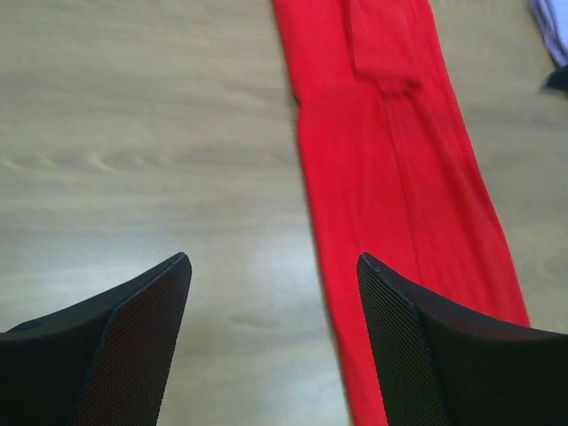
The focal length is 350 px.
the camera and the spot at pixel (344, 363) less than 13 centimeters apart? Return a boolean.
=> False
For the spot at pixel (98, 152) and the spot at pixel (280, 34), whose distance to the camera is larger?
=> The spot at pixel (280, 34)
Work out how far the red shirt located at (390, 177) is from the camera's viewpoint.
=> 37.4 centimeters
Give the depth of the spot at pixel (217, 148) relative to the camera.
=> 32.9 centimeters
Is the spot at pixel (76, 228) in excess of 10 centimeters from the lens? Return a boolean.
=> True
